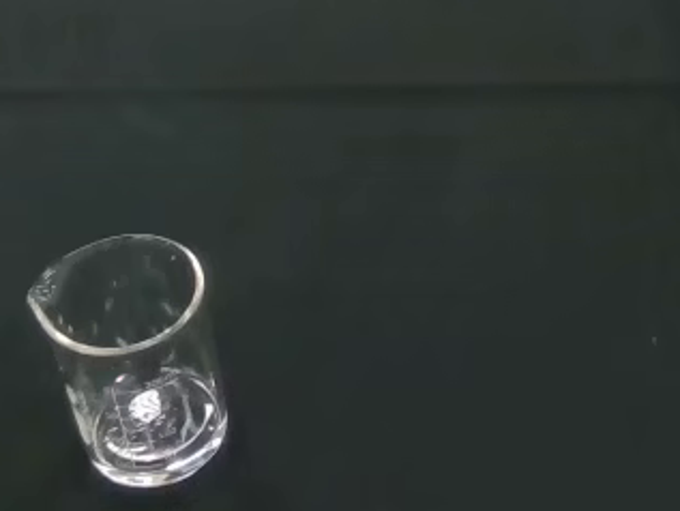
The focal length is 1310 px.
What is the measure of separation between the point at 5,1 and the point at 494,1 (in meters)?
0.33

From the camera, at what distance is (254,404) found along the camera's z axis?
0.64 metres

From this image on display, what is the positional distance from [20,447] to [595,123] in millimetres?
368

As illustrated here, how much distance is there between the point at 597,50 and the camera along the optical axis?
2.700 ft

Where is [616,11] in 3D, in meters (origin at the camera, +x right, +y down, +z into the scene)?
(0.184, -0.163, 0.853)

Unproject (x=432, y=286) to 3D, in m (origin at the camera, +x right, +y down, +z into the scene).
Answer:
(0.048, 0.017, 0.685)

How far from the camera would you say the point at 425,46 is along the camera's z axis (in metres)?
0.84

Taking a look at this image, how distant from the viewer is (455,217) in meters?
0.72

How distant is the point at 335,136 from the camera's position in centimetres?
77.8

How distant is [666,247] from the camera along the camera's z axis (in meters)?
0.69

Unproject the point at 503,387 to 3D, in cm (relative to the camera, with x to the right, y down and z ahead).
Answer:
(7.9, 6.4, 63.5)

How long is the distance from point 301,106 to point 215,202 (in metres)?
0.10

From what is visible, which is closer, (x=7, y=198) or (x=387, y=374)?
(x=387, y=374)

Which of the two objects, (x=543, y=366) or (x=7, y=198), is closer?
(x=543, y=366)

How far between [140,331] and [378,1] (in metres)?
0.36

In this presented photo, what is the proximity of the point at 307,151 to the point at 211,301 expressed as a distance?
0.13m

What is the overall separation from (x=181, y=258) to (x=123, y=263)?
3.0 centimetres

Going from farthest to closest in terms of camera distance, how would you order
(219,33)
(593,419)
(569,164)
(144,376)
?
(219,33) > (569,164) > (593,419) > (144,376)

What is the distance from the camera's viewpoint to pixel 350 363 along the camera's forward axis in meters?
0.65

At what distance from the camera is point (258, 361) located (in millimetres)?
658

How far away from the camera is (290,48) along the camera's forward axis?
0.84 m

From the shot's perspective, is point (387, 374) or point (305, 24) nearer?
point (387, 374)

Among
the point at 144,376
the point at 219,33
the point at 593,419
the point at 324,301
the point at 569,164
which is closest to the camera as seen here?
the point at 144,376
